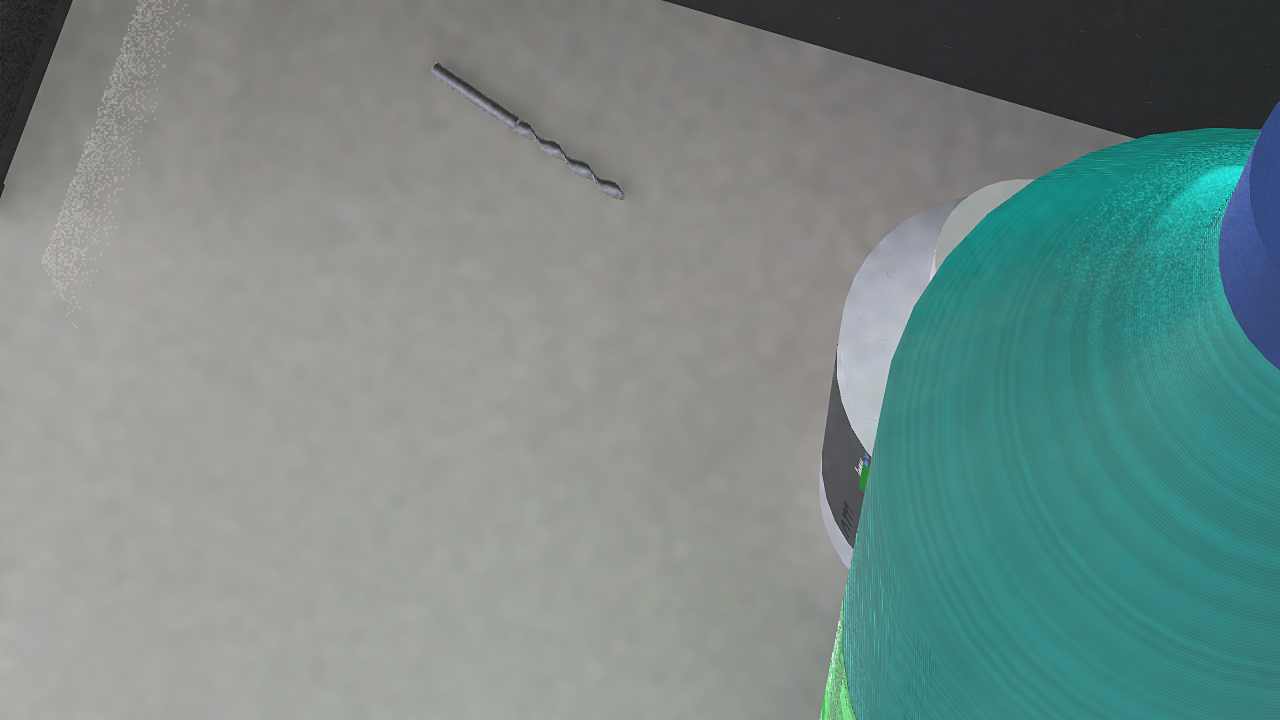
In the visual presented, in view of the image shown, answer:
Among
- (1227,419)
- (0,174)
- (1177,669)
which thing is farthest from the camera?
(0,174)

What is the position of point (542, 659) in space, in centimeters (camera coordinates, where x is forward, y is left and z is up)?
(56.1, 2.0, -6.0)

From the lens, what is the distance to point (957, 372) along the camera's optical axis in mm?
318

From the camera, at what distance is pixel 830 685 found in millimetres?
436

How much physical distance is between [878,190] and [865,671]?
23.5cm

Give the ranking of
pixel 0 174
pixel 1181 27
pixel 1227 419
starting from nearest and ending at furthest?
1. pixel 1227 419
2. pixel 1181 27
3. pixel 0 174

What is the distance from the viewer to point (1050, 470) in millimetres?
299

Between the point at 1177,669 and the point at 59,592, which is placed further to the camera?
the point at 59,592

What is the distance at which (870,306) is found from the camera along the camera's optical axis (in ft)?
1.60

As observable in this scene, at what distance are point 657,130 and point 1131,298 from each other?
0.32 metres

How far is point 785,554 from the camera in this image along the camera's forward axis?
1.862 ft

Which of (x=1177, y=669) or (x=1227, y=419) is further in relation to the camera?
(x=1177, y=669)

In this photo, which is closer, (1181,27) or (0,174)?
(1181,27)

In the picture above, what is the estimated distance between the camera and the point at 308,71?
0.61 metres

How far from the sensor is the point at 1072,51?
573 millimetres

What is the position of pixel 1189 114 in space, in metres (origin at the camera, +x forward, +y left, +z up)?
(0.581, -0.114, 0.051)

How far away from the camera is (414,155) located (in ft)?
1.97

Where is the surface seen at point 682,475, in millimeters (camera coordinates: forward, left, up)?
(574, -9, -24)

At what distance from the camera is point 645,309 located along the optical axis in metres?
0.59

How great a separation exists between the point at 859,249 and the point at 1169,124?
7.0 centimetres

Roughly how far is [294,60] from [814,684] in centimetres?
17.8

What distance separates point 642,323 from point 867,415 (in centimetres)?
10.7
